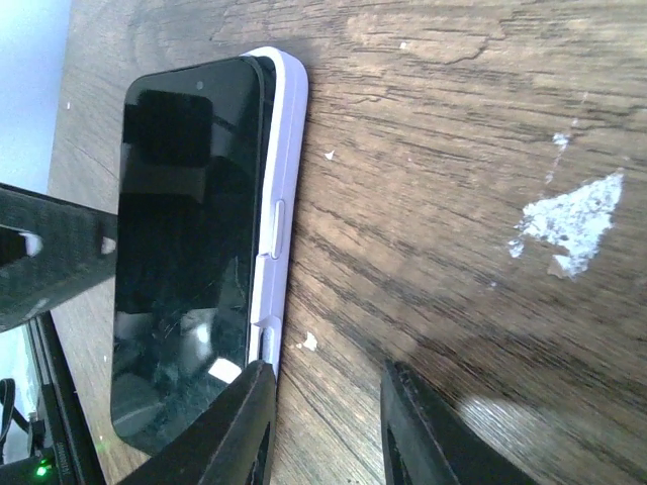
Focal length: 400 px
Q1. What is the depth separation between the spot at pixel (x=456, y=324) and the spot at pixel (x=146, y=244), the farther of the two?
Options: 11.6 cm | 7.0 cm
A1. 7.0 cm

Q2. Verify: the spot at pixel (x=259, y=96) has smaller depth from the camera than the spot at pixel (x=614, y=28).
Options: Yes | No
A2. No

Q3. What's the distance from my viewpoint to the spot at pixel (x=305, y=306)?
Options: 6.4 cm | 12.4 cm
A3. 12.4 cm

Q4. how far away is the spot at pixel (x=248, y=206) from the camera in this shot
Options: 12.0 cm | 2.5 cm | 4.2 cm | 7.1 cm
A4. 12.0 cm

